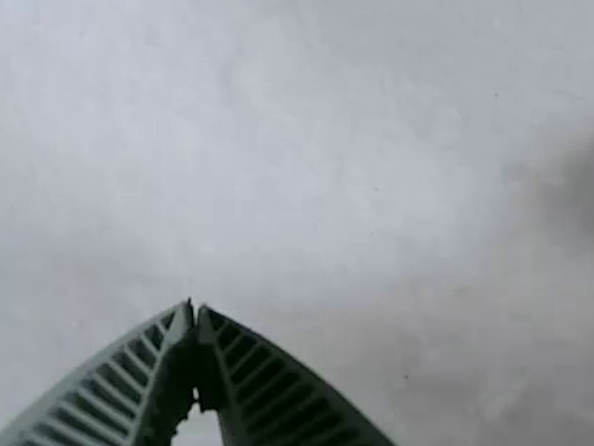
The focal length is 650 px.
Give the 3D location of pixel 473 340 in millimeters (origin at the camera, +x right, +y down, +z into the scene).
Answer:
(39, 26, 154)

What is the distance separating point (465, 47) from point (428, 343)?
6.8 cm

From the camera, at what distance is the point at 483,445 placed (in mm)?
154

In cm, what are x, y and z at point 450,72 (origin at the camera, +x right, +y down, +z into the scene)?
(3.4, -3.4, 15.2)

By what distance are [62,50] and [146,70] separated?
2.1 cm

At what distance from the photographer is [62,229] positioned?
0.147 meters

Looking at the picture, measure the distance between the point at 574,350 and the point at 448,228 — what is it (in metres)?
0.039

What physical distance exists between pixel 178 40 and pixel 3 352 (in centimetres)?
8.4

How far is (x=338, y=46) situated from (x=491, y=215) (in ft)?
0.169

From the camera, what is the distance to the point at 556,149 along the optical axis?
0.154 meters

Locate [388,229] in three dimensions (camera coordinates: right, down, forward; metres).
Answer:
(0.021, 0.001, 0.152)

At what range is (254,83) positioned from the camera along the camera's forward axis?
0.149 m

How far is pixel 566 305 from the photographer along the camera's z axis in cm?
15.5

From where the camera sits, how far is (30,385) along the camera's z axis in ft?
0.485

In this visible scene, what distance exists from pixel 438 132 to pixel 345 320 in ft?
0.157

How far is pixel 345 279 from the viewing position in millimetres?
151

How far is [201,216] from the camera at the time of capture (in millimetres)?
149

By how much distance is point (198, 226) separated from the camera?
0.149 meters
